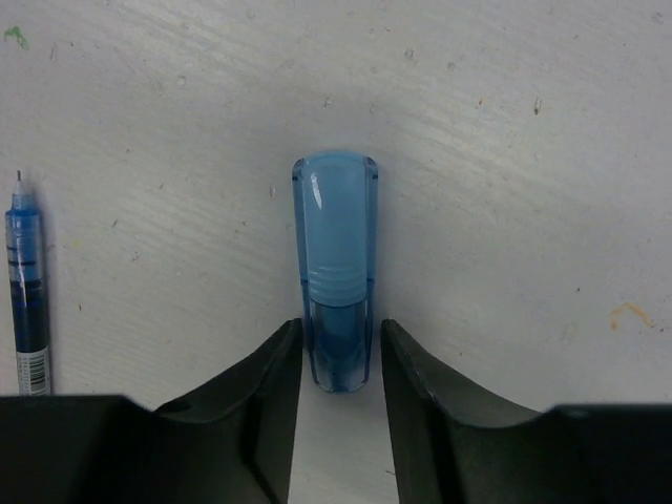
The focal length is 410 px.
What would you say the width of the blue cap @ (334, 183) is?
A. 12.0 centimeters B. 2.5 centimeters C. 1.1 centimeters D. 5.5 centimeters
B.
